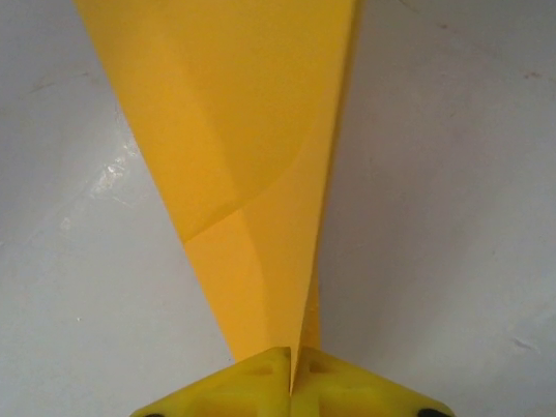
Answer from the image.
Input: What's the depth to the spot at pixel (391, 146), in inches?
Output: approx. 4.3 inches
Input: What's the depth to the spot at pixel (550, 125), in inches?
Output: approx. 3.9 inches
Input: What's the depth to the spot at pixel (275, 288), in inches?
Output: approx. 4.6 inches
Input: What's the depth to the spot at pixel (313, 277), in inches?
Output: approx. 4.4 inches
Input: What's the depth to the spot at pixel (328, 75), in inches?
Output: approx. 4.4 inches
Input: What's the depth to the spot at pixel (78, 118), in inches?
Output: approx. 5.0 inches
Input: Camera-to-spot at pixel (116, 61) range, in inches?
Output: approx. 4.9 inches
